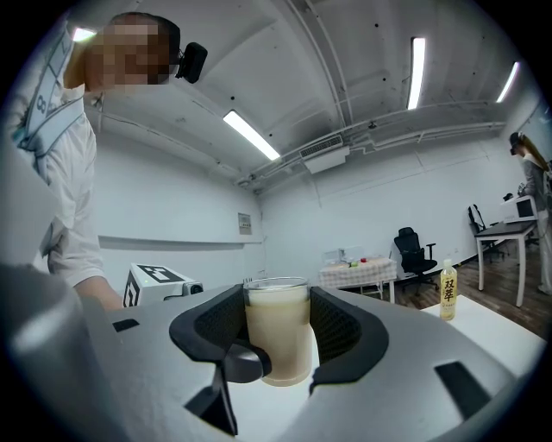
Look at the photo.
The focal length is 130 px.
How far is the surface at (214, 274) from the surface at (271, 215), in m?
Straight line: 2.136 meters.

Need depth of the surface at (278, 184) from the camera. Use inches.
146.7 inches, roughly.

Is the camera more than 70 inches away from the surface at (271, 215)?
yep

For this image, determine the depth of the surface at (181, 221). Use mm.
Estimated at 1973 millimeters.

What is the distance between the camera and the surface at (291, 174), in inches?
Depth: 138.8 inches.

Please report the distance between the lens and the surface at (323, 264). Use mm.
Roughly 2818 millimeters from the viewpoint.

